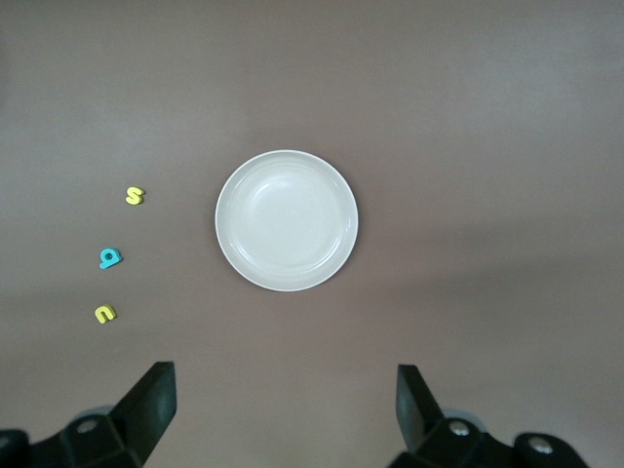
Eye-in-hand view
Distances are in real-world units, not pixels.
point (x=120, y=120) distance from point (x=581, y=102) = 0.643 metres
point-to-point distance point (x=542, y=254)–point (x=119, y=307) = 0.641 metres
sensor-to-point (x=542, y=254) distance = 0.557 metres
